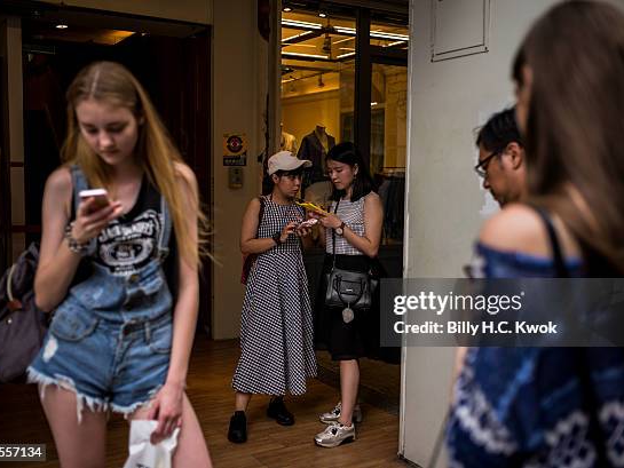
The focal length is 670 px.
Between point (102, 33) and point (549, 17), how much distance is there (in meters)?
6.83

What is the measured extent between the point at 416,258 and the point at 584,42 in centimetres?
231

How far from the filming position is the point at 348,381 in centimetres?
364

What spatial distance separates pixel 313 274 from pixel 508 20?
349 centimetres

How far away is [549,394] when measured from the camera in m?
0.93

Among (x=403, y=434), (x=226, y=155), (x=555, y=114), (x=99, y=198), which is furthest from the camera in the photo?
(x=226, y=155)

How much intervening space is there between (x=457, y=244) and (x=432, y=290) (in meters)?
0.30

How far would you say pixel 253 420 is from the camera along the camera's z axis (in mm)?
3954

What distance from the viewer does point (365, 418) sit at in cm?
405

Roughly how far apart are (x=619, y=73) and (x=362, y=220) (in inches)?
109

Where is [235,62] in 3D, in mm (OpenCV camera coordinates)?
(-662, -1482, 5767)

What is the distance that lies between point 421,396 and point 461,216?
0.91 meters

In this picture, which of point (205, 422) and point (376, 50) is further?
point (376, 50)

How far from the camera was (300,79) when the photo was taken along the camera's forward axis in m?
6.04

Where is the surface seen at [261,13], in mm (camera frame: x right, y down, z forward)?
(-433, -1901, 5750)

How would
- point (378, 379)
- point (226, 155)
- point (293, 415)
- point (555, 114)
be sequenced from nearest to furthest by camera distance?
point (555, 114), point (293, 415), point (378, 379), point (226, 155)

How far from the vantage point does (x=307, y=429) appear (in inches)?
150

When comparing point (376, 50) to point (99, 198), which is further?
point (376, 50)

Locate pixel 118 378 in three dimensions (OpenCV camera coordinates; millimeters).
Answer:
(-475, 354, 1642)

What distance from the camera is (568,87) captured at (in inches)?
35.5

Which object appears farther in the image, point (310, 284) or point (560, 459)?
point (310, 284)

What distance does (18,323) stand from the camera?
1760 millimetres

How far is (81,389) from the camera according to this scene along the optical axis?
1617 mm
